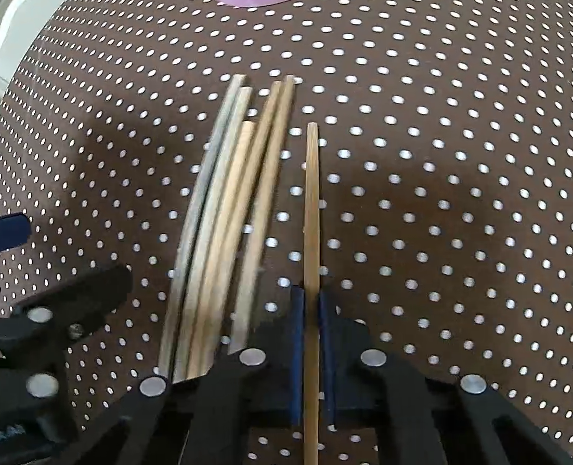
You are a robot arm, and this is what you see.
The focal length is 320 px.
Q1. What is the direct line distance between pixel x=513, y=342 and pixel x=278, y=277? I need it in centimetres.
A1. Roughly 11 cm

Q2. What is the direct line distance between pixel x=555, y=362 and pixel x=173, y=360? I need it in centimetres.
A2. Roughly 19 cm

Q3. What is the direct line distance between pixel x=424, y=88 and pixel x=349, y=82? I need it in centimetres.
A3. Roughly 4 cm

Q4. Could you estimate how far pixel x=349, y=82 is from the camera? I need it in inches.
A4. Roughly 5 in

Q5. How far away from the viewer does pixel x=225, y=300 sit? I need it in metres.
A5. Roughly 0.14 m

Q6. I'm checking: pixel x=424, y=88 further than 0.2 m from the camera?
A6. No

